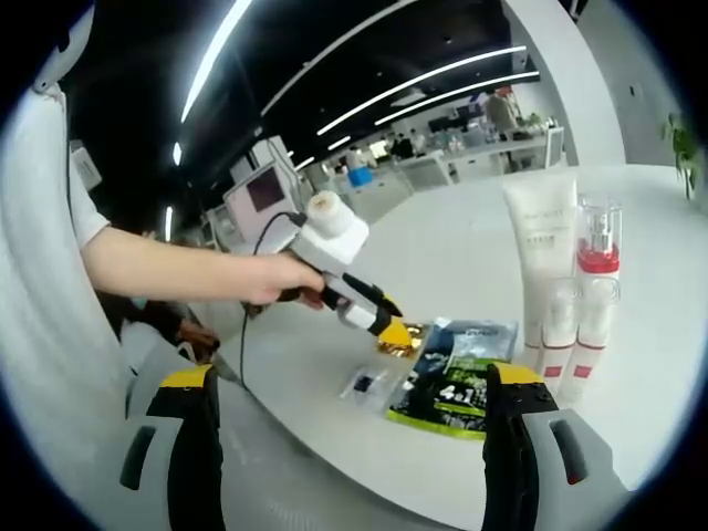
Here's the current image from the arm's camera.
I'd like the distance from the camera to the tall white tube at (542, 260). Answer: 13.1 cm from the camera.
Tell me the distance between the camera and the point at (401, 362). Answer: About 27.8 cm.
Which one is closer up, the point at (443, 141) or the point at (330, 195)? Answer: Looks like the point at (330, 195).
